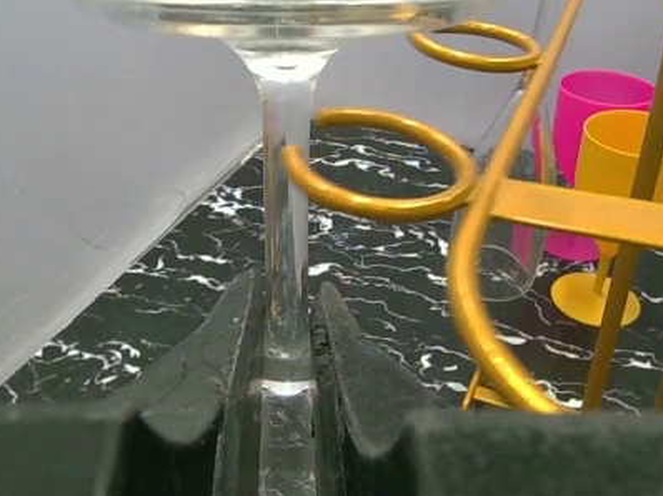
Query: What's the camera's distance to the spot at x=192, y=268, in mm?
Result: 639 mm.
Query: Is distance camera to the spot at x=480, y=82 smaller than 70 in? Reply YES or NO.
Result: YES.
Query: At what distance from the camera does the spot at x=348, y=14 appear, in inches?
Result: 3.9 in.
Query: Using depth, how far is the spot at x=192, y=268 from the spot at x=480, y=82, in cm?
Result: 45.7 cm.
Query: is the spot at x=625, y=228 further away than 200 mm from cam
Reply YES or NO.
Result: NO.
